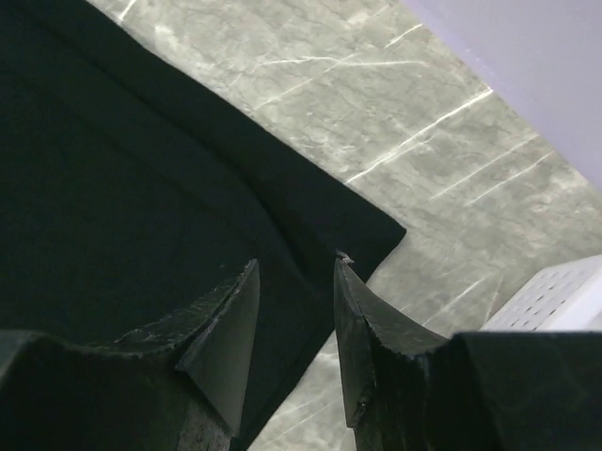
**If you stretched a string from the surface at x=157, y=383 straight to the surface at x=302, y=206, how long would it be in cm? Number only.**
20

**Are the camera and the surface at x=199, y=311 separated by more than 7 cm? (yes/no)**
yes

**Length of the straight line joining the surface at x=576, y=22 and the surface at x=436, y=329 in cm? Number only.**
24

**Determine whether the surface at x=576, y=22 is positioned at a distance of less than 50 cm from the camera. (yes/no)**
yes

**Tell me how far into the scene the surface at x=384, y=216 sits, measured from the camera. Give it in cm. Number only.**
25

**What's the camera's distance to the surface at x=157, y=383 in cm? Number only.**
5

